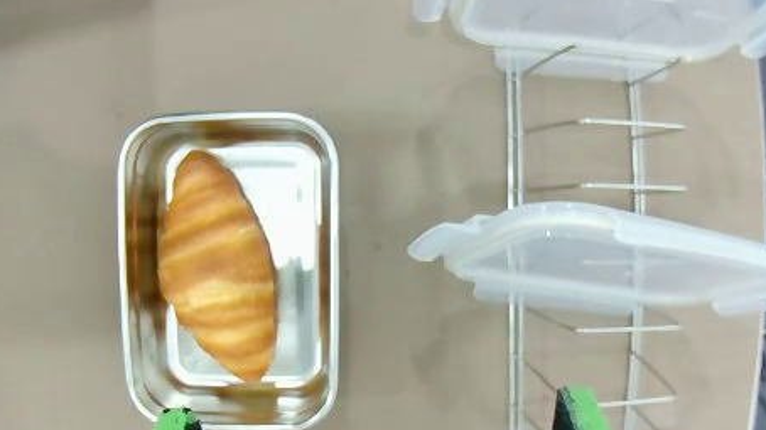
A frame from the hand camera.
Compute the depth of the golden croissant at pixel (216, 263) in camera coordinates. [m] 0.348 m
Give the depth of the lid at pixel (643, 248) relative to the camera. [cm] 24.2 cm
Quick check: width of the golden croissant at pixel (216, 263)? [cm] 7.0 cm
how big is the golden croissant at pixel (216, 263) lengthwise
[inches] 4.9 in
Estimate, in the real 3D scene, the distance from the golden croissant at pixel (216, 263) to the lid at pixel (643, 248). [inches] 9.0 in
